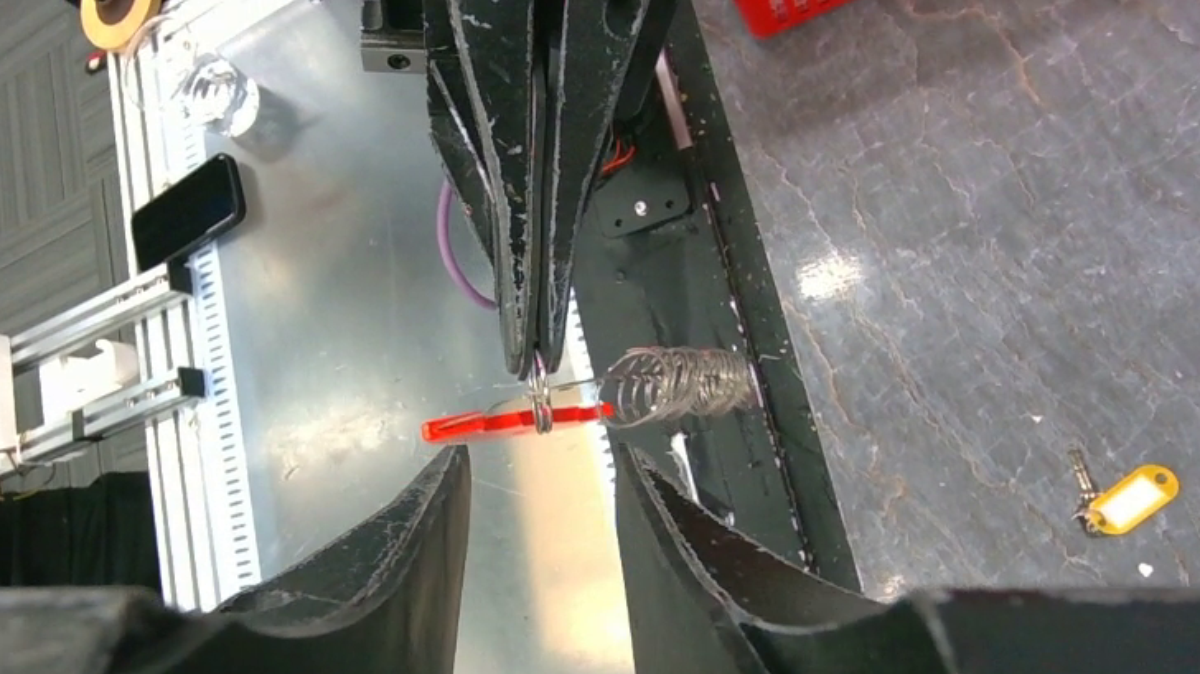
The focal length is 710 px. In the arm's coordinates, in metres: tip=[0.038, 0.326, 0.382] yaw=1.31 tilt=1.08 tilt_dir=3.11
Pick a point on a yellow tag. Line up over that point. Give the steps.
Yellow tag: pixel (1148, 486)
Where the gripper would land: (758, 473)
Gap right in the picture ≈ 0.216 m
Gap up in the picture ≈ -0.011 m
Picture right, in the arm's axes = (cos(yaw), sin(yaw)) = (cos(1.31), sin(1.31)) = (0.258, 0.966)
Picture up, in the arm's axes = (-sin(yaw), cos(yaw)) = (-0.966, 0.258)
Move = gap right × picture right + gap up × picture up = 0.216 × (0.258, 0.966) + (-0.011) × (-0.966, 0.258) = (0.066, 0.206) m
Target = tip + move = (0.038, 0.326) + (0.066, 0.206) = (0.104, 0.532) m
Length of the move = √(0.066² + 0.206²) = 0.216 m
Lined up before moving (within 0.02 m)? 0.216 ≥ 0.02, so no
